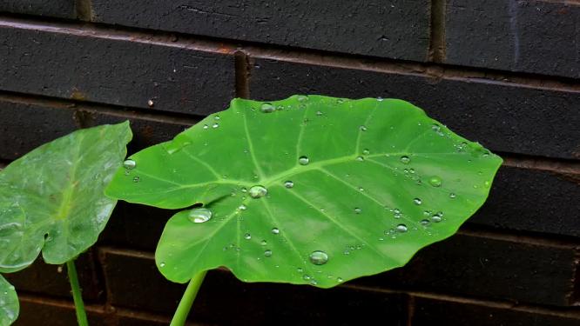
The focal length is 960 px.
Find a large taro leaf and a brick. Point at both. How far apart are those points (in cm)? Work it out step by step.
Large taro leaf: at (311, 189), depth ~ 52.1 cm
Brick: at (487, 271), depth ~ 63.6 cm
Difference in the image plane ~ 13.3 cm
Depth difference = 63.6 - 52.1 = 11.5 cm
Straight-line distance = sqrt(difference in the image plane**2 + depth difference**2) = sqrt(13.3**2 + 11.5**2) = 17.6 cm
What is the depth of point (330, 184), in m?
0.523
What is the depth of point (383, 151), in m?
0.527
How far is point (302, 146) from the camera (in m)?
0.541
